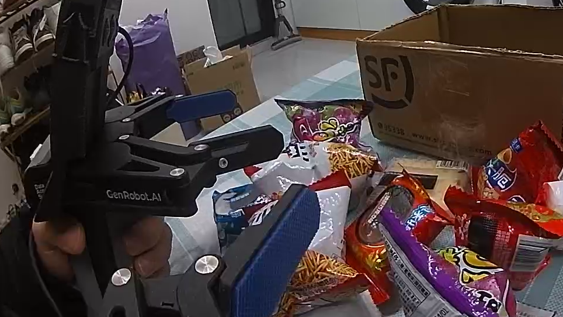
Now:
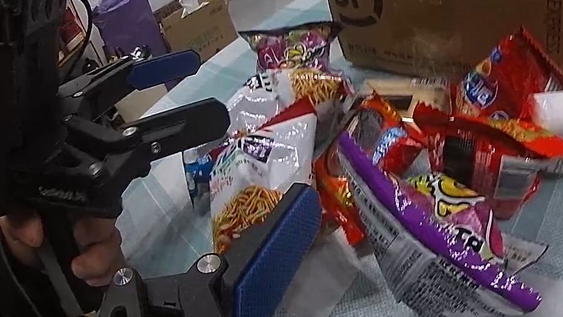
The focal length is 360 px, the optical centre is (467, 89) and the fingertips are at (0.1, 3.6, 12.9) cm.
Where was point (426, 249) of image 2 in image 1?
[453, 307]
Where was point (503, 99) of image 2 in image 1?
[521, 184]
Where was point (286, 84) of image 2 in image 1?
[323, 157]
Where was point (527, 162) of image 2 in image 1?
[540, 241]
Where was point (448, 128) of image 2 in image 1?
[473, 210]
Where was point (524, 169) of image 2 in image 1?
[537, 246]
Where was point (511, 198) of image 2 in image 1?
[524, 271]
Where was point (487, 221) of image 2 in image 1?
[504, 287]
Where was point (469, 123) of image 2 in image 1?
[492, 206]
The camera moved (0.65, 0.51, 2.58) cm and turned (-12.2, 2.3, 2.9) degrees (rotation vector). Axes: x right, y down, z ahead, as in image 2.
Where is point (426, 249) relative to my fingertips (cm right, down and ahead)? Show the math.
Match in image 1: (453, 307)
Lens distortion: too large to triangulate
Estimated depth ≈ 10.6 cm
Right of the camera ≈ -1.3 cm
Down from the camera ≈ 5.1 cm
From the fingertips = (right, down, depth) − fingertips = (-1.3, 5.1, 10.6) − (0.1, 3.6, 12.9) = (-1.4, 1.5, -2.3) cm
Would closing now pinch that exact spot? maybe
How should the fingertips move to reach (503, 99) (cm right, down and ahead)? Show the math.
Match in image 1: (521, 184)
Lens distortion: small
With the camera's turn undone = (521, 184) rotated by (12.2, -2.3, -2.9) degrees = (507, 103)
Disparity in x = 507 − 503 = 4 px, too small to triangulate
Estimated depth ≈ 19.9 cm
Right of the camera = (x − centre x) × depth ÷ focal length = (503 − 467) × 19.9 ÷ 360 = 2.0 cm
Down from the camera = (y − centre y) × depth ÷ focal length = (99 − 89) × 19.9 ÷ 360 = 0.6 cm
From the fingertips = (right, down, depth) − fingertips = (2.0, 0.6, 19.9) − (0.1, 3.6, 12.9) = (1.9, -3.0, 7.0) cm
Would closing now pinch that exact spot? no
